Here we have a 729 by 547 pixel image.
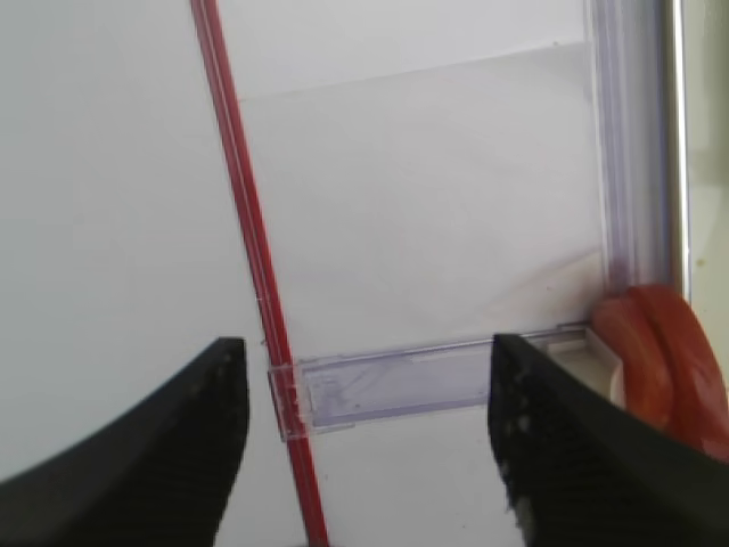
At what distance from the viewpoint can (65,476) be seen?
68 mm

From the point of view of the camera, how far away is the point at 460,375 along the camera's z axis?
27.5 cm

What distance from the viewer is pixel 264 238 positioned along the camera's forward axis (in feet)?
0.85

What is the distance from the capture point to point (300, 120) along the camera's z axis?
0.803 ft

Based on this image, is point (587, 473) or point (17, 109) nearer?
point (587, 473)

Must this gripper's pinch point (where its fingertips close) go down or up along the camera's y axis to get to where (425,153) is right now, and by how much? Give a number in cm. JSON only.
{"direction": "up", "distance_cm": 6.9}

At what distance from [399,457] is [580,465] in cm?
22.6

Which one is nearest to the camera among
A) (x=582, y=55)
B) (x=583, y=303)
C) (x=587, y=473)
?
(x=587, y=473)

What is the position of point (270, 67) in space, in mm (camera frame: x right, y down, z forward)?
(-41, -76, 239)

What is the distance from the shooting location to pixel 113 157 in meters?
0.25

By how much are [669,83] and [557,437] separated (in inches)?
7.99

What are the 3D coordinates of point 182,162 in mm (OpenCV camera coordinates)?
(-82, -38, 250)

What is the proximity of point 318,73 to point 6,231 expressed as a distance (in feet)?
0.53

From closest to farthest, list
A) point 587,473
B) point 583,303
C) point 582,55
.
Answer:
1. point 587,473
2. point 582,55
3. point 583,303

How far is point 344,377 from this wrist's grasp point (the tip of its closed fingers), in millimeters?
160

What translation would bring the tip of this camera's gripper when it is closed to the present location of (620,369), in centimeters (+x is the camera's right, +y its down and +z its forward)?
(9.8, 2.0, 9.8)

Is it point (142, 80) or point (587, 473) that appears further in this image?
point (142, 80)

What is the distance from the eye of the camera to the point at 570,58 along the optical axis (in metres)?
0.24

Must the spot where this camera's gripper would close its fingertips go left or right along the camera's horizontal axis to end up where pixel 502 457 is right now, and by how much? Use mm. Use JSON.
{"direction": "right", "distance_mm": 26}

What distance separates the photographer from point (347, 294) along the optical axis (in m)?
0.27

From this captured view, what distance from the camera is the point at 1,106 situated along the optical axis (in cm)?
24.5

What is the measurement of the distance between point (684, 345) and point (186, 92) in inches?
8.75

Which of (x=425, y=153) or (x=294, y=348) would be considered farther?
(x=294, y=348)

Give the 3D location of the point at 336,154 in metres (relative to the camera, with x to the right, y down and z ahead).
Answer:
(-0.013, -0.041, 0.248)

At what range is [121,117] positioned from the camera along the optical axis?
0.25 metres

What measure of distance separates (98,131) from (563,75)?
7.98 inches

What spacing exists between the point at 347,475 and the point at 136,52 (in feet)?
0.74
